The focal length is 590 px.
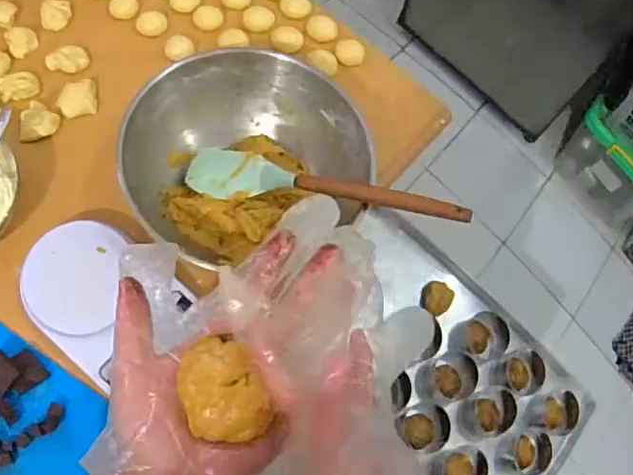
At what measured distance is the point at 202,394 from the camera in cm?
27.7

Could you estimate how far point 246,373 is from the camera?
28.0 cm

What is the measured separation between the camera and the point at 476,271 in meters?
1.57

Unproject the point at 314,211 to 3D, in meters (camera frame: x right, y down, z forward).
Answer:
(-0.001, -0.015, 0.340)

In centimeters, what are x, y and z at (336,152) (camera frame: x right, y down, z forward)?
(2.4, -9.6, 66.8)

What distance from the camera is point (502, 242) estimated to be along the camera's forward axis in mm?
1619

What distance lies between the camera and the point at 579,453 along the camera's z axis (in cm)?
140.4

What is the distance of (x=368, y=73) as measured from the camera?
771 millimetres

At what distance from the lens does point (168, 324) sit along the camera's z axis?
0.31 m

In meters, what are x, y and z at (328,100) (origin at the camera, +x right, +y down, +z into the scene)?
(0.017, -0.154, 0.660)

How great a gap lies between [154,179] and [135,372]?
0.38m

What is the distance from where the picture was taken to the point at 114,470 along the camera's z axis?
274 mm

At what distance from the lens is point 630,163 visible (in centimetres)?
147.8
